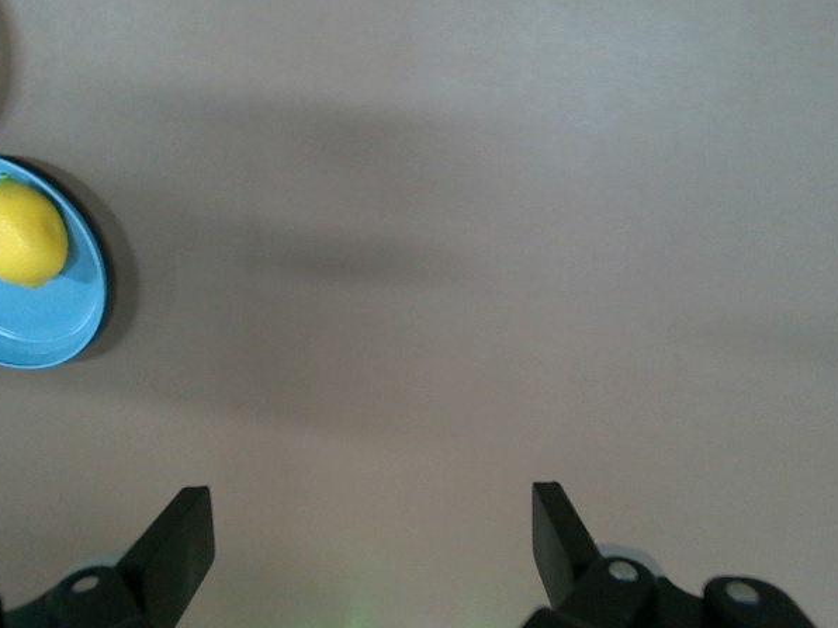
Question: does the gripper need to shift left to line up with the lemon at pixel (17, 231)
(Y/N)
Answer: Y

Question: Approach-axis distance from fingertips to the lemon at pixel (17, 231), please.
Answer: That'd be 27.9 centimeters.

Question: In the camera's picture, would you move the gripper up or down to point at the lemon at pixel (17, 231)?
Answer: It's up.

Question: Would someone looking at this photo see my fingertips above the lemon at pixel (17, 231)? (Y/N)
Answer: N.

